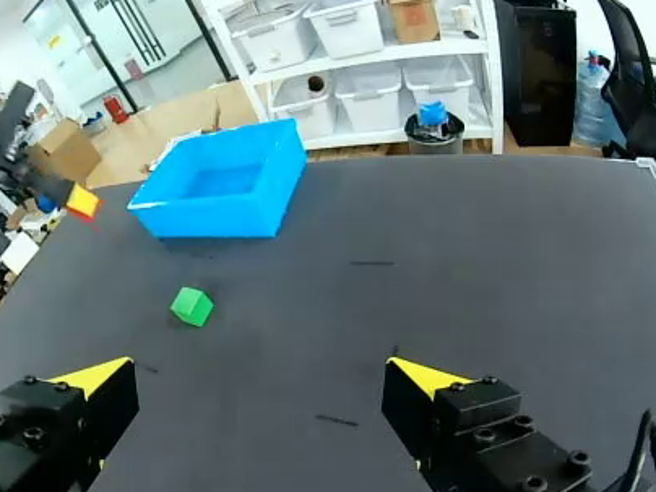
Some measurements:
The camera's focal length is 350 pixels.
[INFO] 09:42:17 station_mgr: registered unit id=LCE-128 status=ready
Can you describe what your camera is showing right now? A green cube and an open blue box sit on a dark table in front of my black and yellow gripper fingers, with white shelves holding storage bins in the background.
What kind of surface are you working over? I'm working over a dark grey tabletop with a smooth, matte look.
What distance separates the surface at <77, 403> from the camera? 6.0 centimetres
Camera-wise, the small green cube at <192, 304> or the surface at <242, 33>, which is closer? the small green cube at <192, 304>
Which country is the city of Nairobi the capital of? Nairobi is the capital of Kenya.
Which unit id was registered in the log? The registered unit id is LCE-128.
